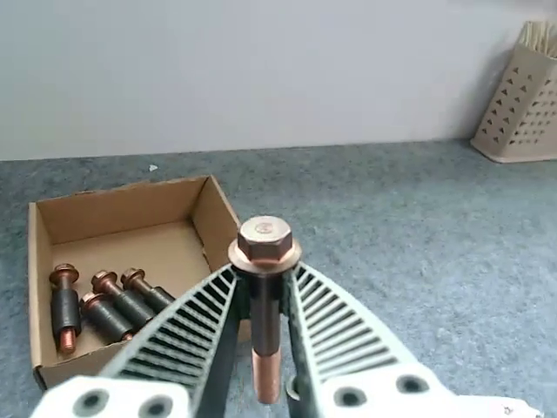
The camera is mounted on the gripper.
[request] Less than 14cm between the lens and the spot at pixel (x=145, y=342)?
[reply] yes
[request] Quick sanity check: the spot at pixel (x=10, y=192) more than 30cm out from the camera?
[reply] yes
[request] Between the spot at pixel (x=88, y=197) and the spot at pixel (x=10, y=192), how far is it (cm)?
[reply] 12.9cm
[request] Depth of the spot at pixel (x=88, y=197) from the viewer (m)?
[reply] 0.325m
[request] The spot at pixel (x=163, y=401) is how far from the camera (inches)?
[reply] 2.9in
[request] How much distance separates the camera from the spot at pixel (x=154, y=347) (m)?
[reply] 0.089m
